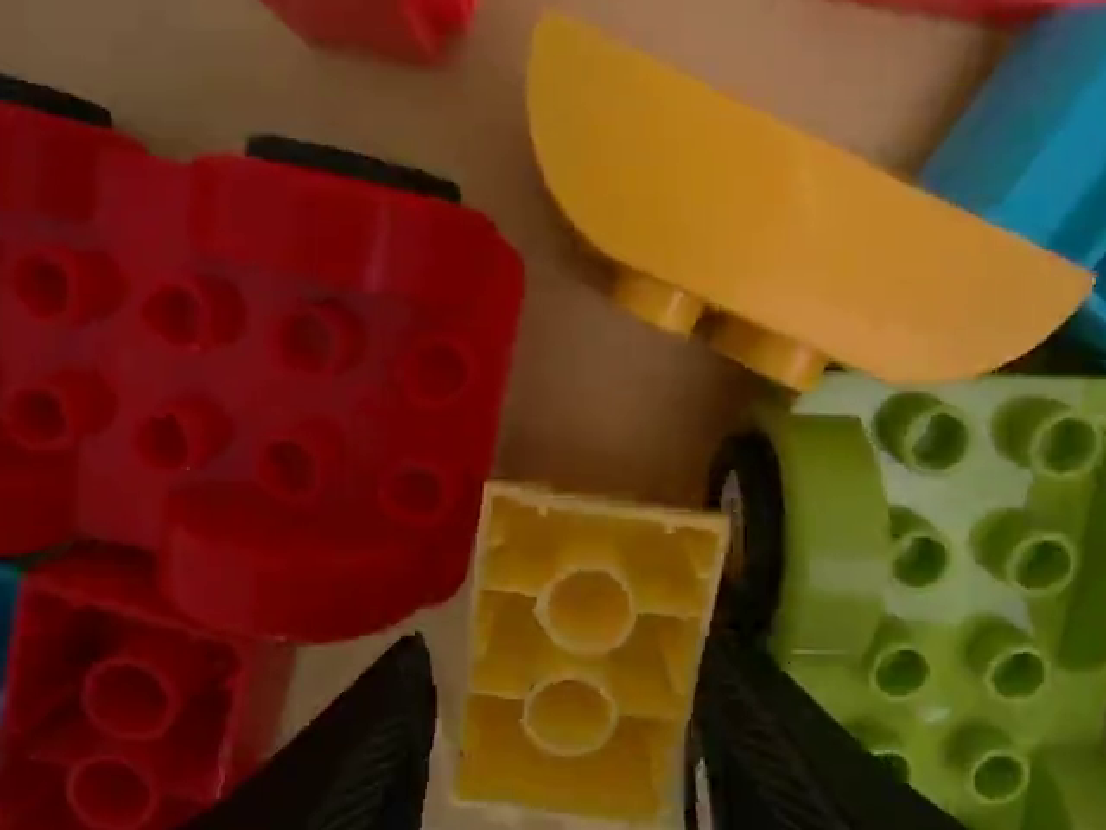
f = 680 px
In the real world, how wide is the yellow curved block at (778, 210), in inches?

1.0 inches

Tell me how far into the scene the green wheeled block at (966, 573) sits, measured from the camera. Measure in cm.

9.0 centimetres

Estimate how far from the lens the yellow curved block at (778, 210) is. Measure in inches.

2.8 inches

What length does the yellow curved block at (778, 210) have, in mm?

59 millimetres

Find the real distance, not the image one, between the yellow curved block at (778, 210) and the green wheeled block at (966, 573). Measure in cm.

5.6 centimetres

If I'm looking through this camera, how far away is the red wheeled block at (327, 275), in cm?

7.7 centimetres

